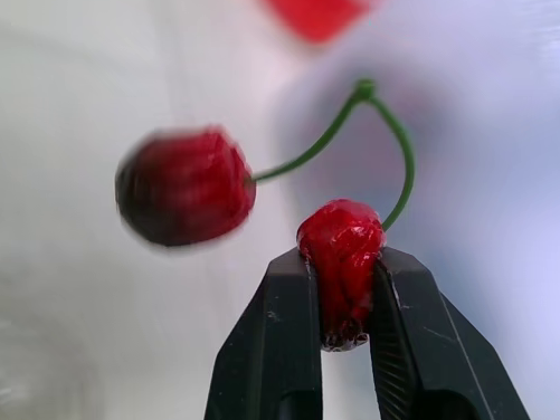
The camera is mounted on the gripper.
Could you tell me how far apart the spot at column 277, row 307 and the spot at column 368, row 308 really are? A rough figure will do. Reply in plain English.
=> The segment joining the spot at column 277, row 307 and the spot at column 368, row 308 has a length of 2 cm.
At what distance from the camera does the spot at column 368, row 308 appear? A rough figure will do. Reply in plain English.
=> In this image, the depth of the spot at column 368, row 308 is roughly 8 cm.
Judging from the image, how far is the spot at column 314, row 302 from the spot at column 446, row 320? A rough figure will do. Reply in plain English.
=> The direct distance between the spot at column 314, row 302 and the spot at column 446, row 320 works out to 2 cm.
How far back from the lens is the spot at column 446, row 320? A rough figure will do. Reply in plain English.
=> The scene depth at the spot at column 446, row 320 is 7 cm.
